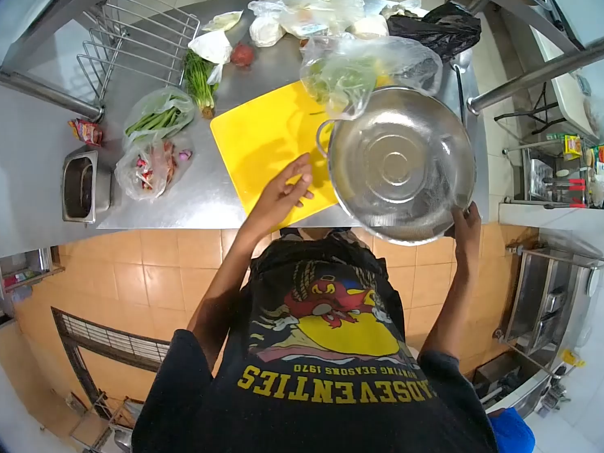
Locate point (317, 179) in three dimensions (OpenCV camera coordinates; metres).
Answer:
(0.034, -0.101, 0.529)

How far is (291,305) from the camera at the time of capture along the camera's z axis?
35.2cm

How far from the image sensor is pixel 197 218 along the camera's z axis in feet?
1.832

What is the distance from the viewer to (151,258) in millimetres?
1404

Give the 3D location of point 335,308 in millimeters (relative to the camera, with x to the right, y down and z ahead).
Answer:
(47, 118, 344)

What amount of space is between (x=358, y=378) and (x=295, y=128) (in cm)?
48.5

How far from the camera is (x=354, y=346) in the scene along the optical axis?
264mm

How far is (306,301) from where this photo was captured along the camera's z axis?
14.15 inches

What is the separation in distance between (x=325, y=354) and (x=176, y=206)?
19.00 inches

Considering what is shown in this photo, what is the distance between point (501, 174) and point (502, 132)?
35.6 centimetres

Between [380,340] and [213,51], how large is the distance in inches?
25.74

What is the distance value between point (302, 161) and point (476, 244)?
0.355 metres

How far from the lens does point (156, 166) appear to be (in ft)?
1.475

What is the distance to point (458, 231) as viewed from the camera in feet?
1.325

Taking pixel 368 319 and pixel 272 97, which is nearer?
pixel 368 319

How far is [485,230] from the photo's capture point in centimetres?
146.1

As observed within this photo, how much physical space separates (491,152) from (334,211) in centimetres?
167.8

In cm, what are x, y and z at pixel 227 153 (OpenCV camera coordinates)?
(-16.6, -16.1, 52.1)

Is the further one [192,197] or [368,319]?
[192,197]

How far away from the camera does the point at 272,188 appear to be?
0.395m
